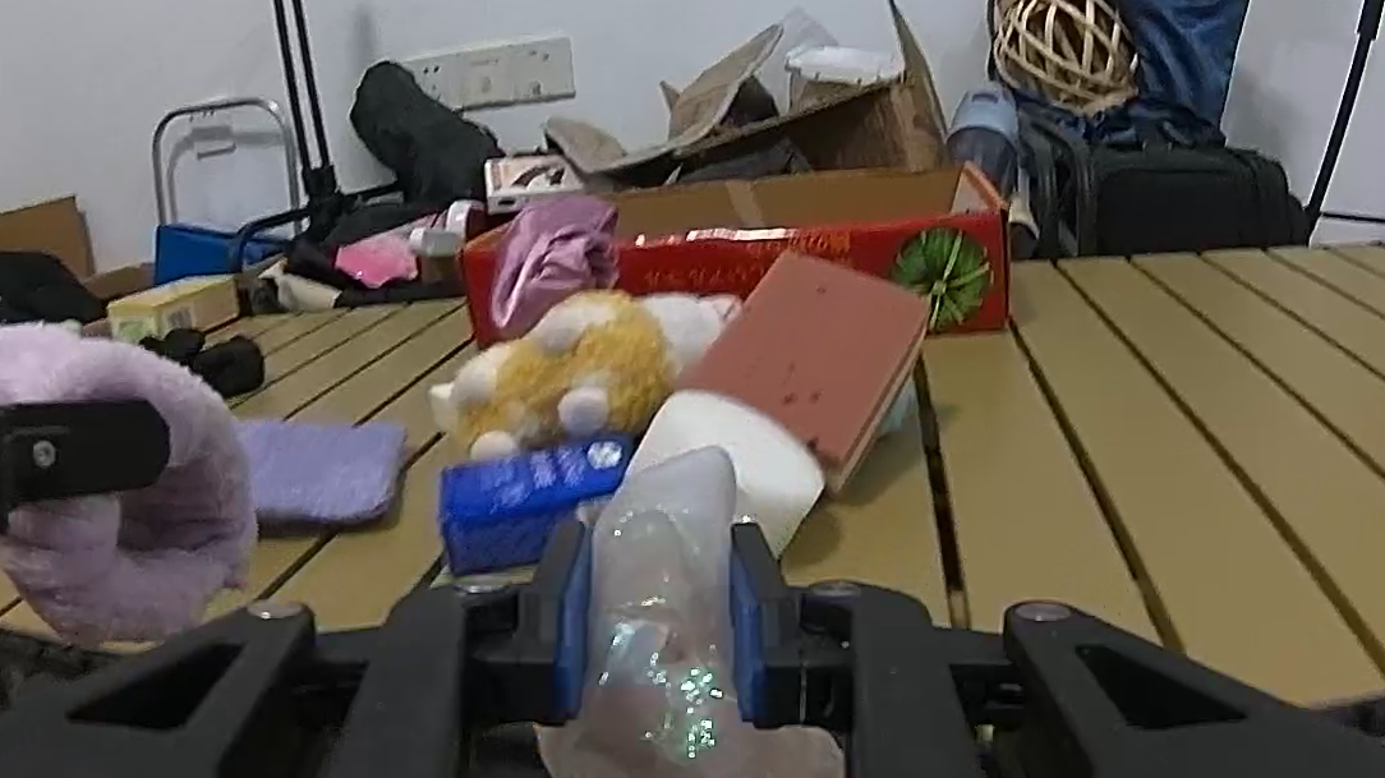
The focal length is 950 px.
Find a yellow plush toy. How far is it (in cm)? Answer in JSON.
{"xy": [602, 359], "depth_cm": 36.7}
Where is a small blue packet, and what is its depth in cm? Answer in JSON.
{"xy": [502, 509], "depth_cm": 32.0}
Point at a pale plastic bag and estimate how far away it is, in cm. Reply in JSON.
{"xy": [658, 733], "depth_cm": 11.2}
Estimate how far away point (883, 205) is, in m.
0.75
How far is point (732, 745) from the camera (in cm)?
11.2
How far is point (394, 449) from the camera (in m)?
0.41
